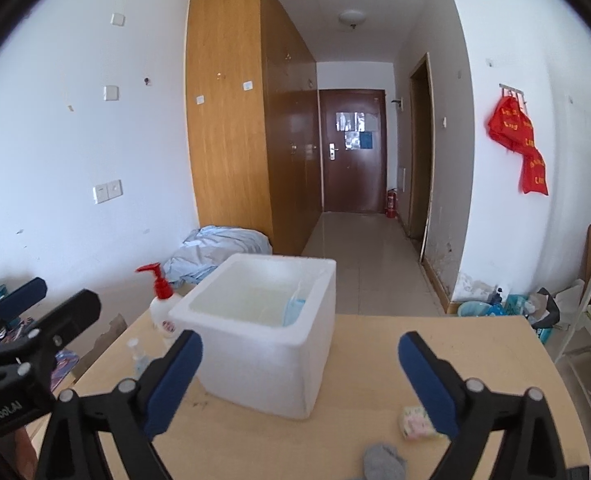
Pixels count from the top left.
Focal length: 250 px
Which lies at the greater depth: the wooden table at pixel (258,454) or the small blue bottle at pixel (138,356)?
A: the wooden table
B: the small blue bottle
=> B
depth of the white foam box at pixel (265,332)
A: 10.4 centimeters
B: 34.3 centimeters
C: 15.5 centimeters
D: 23.0 centimeters
=> D
depth of the small pale sponge at pixel (416,424)
A: 23.3 centimeters
B: 10.1 centimeters
C: 15.3 centimeters
=> A
